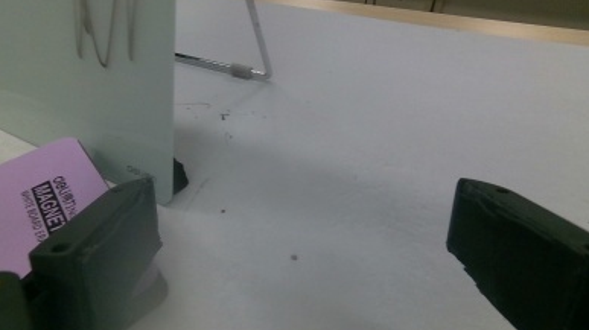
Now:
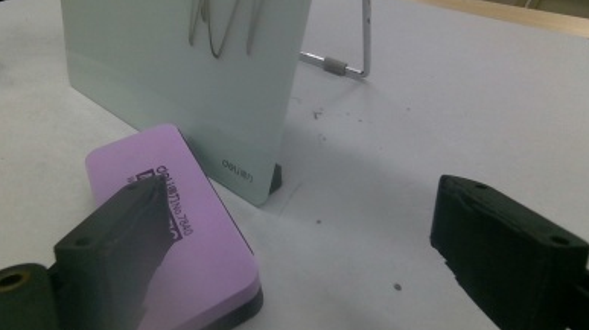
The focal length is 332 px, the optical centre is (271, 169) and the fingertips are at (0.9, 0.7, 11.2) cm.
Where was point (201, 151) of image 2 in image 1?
[106, 160]
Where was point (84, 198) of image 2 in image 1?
out of view
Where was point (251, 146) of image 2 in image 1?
[149, 147]
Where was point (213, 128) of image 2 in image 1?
[113, 136]
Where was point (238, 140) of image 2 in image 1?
[136, 144]
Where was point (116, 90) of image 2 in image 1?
[16, 112]
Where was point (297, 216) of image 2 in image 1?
[203, 209]
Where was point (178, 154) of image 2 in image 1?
[77, 164]
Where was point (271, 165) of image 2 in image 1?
[170, 163]
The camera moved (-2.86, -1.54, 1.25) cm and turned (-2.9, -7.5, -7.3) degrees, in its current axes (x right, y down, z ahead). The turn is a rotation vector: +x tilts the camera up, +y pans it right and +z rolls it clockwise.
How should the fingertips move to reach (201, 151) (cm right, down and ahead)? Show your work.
In image 1: (106, 160)
Lens distortion: small
Without the rotation = (106, 160) rotated by (2.9, 7.5, 7.3) degrees = (160, 127)
Parallax in x = 160 - 201 = -41 px
Pixels from centre = 160 - 271 = -111 px
Depth = (focal length * move right - pixels from centre * move ahead) / parallax = (332 * (-2.86) - (-111) * 1.25) / (-41) = (-949.52 - (-138.75)) / (-41) = -810.77 / (-41) = 19.8 cm
Right of the camera = (x - centre x) * depth / focal length = (201 - 271) * 19.8 / 332 = -4.2 cm
Down from the camera = (y - centre y) * depth / focal length = (151 - 169) * 19.8 / 332 = -1.1 cm
From the fingertips = (right, down, depth) - fingertips = (-4.2, -1.1, 19.8) - (0.9, 0.7, 11.2) = (-5.1, -1.8, 8.6) cm
Between the fingers? no
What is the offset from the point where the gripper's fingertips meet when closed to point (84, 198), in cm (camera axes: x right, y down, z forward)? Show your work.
In image 1: out of view, so can't triangulate
Depth by eye ~ 18.8 cm
Right of the camera = (x - centre x) * depth / focal length = (84 - 271) * 18.8 / 332 = -10.6 cm
Down from the camera = (y - centre y) * depth / focal length = (198 - 169) * 18.8 / 332 = 1.6 cm
From the fingertips = (right, down, depth) - fingertips = (-10.6, 1.6, 18.8) - (0.9, 0.7, 11.2) = (-11.5, 0.9, 7.6) cm
Between the fingers? no
